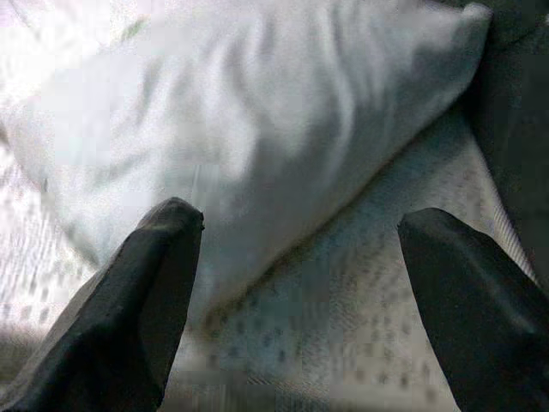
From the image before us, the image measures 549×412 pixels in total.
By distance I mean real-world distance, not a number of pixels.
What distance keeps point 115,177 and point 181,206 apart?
16.1cm

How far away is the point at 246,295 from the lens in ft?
1.07

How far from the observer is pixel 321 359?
29.1 cm

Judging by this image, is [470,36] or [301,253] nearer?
[301,253]

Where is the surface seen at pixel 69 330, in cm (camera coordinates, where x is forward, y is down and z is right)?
(5.5, 2.0, -3.3)

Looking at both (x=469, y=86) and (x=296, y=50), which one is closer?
(x=296, y=50)

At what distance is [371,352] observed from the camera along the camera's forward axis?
0.969 feet

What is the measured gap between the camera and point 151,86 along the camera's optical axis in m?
0.28

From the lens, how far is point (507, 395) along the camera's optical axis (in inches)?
2.43

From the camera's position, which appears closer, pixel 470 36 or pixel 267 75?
pixel 267 75

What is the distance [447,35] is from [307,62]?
234 mm

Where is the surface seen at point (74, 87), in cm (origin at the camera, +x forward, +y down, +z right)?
(31.3, -10.6, -18.4)

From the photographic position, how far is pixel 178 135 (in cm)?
23.9

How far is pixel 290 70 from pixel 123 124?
144 millimetres

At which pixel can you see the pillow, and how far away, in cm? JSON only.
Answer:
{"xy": [274, 130], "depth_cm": 25.7}

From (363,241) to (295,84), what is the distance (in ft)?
0.60

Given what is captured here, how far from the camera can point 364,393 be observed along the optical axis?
27.4 centimetres

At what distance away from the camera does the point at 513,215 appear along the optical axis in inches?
15.18
